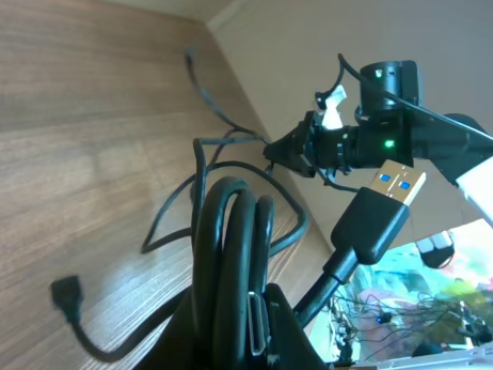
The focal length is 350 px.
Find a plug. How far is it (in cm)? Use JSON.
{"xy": [65, 288], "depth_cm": 39.1}
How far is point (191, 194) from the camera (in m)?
0.623
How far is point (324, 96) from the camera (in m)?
0.511
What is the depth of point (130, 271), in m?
0.466
